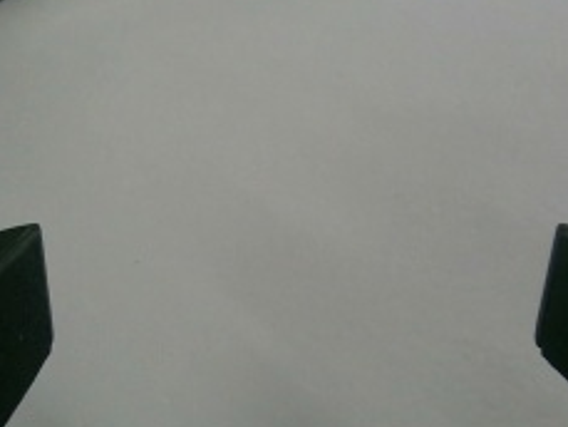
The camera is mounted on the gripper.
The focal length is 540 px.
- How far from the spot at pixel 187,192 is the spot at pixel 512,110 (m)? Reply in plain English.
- Just about 0.155 metres.
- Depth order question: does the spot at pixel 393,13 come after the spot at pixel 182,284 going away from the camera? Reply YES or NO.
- YES
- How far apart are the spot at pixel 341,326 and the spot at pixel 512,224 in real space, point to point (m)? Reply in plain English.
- roughly 0.081 metres
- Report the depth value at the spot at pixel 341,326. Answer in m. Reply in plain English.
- I'd say 0.213 metres.
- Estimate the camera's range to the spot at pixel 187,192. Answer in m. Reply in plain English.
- It's roughly 0.258 metres from the lens.
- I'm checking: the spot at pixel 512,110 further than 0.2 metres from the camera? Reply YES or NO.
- YES
